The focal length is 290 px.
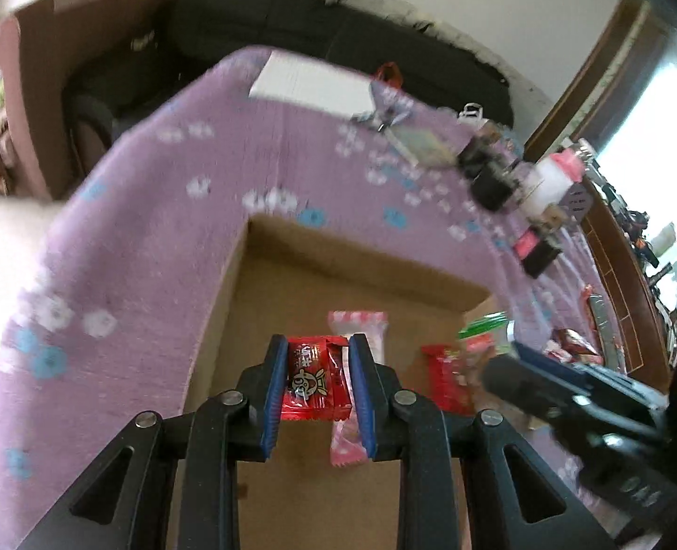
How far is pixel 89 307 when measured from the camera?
126 millimetres

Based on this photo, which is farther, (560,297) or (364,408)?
(560,297)

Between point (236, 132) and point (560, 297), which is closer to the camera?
point (236, 132)

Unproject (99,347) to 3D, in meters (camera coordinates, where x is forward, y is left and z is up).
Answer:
(0.120, 0.136, -0.043)

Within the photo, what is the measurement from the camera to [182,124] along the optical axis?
23.3cm

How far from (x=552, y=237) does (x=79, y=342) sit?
0.473 meters

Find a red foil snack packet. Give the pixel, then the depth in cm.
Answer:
(314, 382), 10.3 cm

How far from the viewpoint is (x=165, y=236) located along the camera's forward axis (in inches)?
6.79

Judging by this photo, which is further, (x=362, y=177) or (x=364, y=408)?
(x=362, y=177)

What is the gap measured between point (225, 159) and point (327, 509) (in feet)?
0.909

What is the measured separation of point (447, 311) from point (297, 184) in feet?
0.567

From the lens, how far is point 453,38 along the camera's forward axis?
106.8cm

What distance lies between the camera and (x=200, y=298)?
163 millimetres

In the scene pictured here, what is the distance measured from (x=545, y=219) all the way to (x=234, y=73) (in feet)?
1.559

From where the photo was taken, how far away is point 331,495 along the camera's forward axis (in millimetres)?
131

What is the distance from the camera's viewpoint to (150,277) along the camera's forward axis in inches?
6.10

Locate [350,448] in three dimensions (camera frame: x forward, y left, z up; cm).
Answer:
(13.8, -0.8, -9.5)

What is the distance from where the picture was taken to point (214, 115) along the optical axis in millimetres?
259
